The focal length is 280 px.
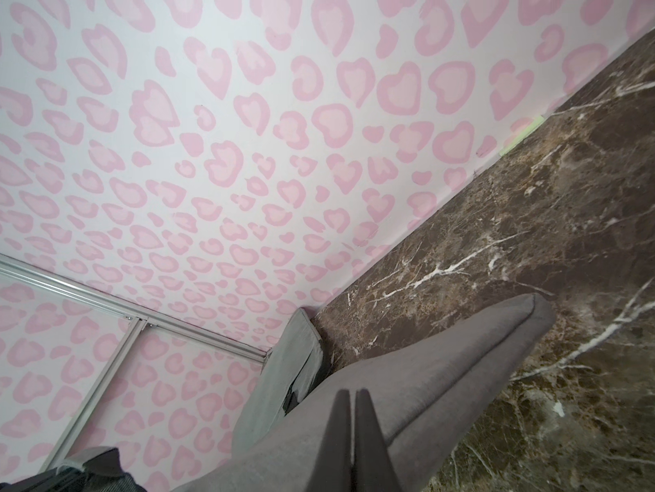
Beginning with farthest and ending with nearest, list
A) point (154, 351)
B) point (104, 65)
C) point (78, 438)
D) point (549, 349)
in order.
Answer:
point (154, 351) → point (78, 438) → point (104, 65) → point (549, 349)

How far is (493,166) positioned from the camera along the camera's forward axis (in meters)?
0.441

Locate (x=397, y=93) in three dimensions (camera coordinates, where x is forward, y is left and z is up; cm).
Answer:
(43.2, -11.4, 22.7)

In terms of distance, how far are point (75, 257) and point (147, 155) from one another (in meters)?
0.418

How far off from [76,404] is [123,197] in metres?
0.504

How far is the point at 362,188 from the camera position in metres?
0.551

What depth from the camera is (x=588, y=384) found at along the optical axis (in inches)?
9.00

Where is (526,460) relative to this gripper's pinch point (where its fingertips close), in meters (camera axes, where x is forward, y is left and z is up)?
(0.150, -0.180, -0.138)

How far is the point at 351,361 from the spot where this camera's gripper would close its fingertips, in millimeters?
478

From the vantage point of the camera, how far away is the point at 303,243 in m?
0.666

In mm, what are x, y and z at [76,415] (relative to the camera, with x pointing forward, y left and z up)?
(700, 590, -374)

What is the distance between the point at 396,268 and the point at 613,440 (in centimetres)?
37.2

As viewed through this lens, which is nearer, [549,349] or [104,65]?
[549,349]

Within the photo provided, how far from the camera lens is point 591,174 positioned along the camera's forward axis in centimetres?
30.2

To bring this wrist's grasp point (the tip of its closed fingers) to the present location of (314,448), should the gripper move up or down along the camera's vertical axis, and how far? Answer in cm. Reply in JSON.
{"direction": "down", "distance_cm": 6.4}

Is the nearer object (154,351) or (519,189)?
(519,189)

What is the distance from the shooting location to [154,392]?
824 millimetres

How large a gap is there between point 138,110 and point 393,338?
0.578 m

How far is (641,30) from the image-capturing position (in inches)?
13.16

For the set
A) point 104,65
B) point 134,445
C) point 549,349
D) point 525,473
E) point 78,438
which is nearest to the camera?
point 525,473

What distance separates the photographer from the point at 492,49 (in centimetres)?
37.8

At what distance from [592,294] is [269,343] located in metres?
0.910

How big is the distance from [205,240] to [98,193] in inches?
8.97

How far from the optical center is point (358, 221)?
604 millimetres

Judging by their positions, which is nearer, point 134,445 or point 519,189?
point 519,189

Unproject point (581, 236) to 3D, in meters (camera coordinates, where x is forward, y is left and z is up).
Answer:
(0.284, -0.284, 0.010)

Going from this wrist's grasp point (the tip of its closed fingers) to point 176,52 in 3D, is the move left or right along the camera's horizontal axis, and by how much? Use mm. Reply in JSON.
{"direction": "left", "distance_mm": 237}
